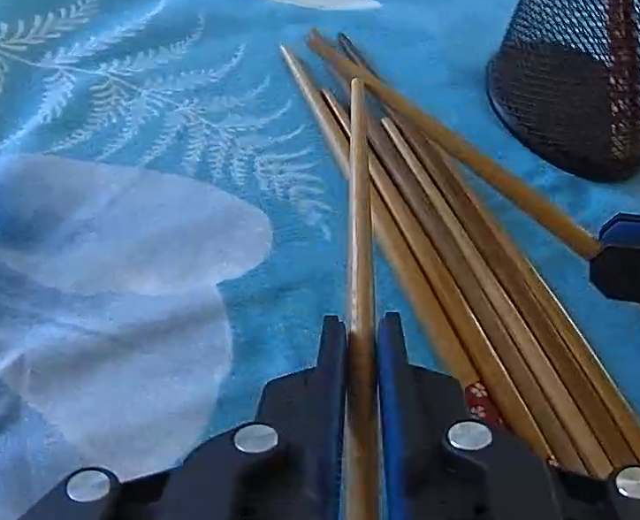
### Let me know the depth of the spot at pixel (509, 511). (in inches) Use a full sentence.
The camera sees the spot at pixel (509, 511) at a depth of 2.6 in.

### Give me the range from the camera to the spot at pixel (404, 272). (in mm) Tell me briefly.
The spot at pixel (404, 272) sits 155 mm from the camera.

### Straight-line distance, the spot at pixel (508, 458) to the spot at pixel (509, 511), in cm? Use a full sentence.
The distance of the spot at pixel (508, 458) from the spot at pixel (509, 511) is about 1.1 cm.

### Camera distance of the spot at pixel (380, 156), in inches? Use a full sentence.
The camera is separated from the spot at pixel (380, 156) by 7.1 in.

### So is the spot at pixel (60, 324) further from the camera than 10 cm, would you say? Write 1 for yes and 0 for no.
1

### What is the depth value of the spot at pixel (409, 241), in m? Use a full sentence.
The distance from the camera to the spot at pixel (409, 241) is 0.162 m.

